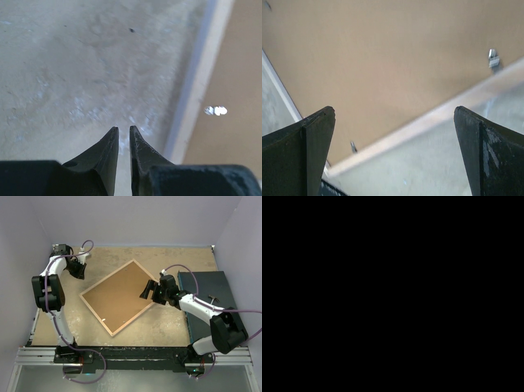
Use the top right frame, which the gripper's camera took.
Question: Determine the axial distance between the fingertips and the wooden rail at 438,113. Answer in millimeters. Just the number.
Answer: 35

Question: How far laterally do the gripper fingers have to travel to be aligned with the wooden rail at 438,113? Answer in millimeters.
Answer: 46 to the right

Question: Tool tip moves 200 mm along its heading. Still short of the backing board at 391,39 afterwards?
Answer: No

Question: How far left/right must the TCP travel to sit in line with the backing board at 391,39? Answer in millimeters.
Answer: 4 to the left

